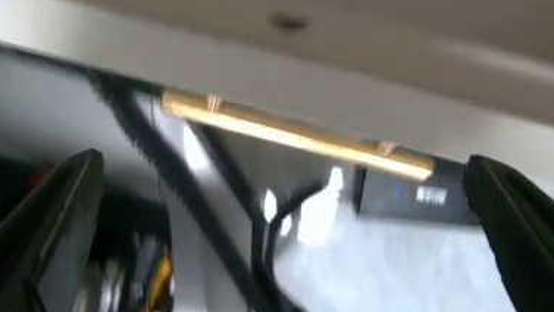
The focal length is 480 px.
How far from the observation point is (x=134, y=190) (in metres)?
0.48

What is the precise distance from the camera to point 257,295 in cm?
50.0

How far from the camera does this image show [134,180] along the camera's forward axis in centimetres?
47.0

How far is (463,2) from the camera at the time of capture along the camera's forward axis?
0.31m

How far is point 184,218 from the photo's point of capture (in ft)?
1.54
